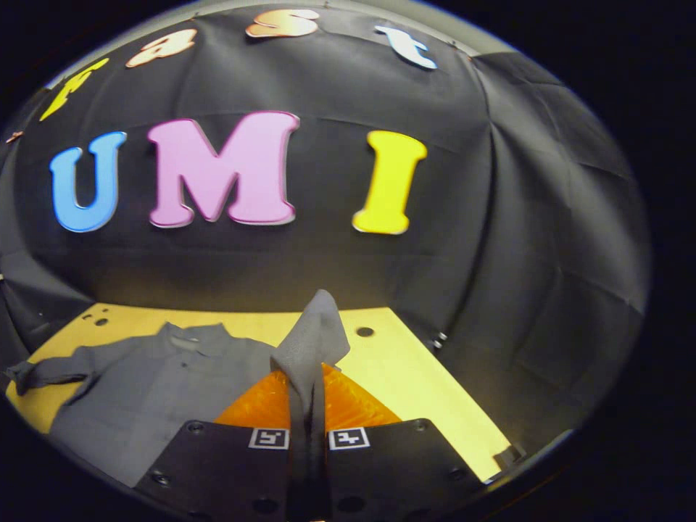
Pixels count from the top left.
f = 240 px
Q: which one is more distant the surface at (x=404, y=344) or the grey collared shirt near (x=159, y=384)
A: the surface at (x=404, y=344)
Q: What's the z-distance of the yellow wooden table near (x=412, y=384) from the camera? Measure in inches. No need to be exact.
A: 17 in
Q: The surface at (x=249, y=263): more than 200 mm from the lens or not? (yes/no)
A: yes
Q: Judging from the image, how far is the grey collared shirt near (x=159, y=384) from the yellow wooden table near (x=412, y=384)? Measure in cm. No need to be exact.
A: 55 cm
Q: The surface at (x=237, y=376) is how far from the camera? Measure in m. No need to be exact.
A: 0.37 m
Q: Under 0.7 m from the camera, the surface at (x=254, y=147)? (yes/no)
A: yes
